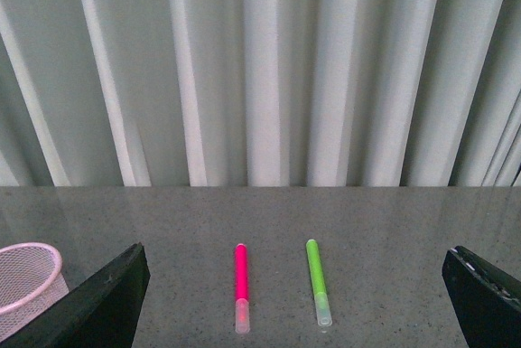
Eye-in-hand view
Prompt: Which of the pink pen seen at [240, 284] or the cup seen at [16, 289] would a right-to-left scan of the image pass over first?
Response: the pink pen

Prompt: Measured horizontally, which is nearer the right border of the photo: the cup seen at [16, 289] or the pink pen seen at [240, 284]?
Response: the pink pen

